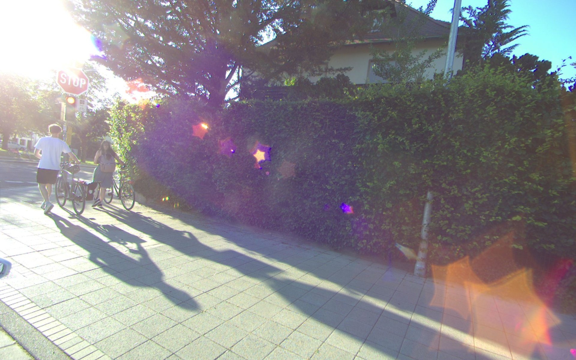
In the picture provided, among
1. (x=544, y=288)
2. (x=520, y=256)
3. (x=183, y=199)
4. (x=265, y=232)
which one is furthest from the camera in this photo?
(x=183, y=199)

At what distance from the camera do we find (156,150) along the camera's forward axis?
8058 millimetres

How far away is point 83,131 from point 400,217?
38.9 metres

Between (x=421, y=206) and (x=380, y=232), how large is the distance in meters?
0.84

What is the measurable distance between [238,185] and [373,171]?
3040mm

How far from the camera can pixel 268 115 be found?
20.6 feet

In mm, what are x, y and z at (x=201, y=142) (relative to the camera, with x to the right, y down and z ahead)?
(-2188, -1083, 7349)

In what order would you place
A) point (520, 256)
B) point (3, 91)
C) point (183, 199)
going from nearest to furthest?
point (520, 256), point (183, 199), point (3, 91)

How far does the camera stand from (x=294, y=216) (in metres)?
6.23

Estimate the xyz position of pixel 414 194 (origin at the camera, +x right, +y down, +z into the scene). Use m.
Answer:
(2.10, 0.10, 4.98)

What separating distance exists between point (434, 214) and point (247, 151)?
3900 millimetres

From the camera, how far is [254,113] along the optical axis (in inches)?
256

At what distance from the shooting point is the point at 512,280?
437 cm

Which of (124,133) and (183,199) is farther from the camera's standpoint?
(124,133)

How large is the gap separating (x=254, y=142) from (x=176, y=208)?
3.14 m

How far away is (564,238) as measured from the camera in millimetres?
4033

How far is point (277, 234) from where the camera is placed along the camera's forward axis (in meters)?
6.49

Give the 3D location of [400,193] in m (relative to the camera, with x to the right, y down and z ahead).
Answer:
(1.89, 0.09, 5.00)

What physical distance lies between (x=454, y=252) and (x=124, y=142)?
8598mm

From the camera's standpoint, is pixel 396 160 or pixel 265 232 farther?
pixel 265 232

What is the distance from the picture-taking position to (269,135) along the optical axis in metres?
6.30

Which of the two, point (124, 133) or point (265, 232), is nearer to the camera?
point (265, 232)

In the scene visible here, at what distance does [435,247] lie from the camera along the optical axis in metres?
4.85
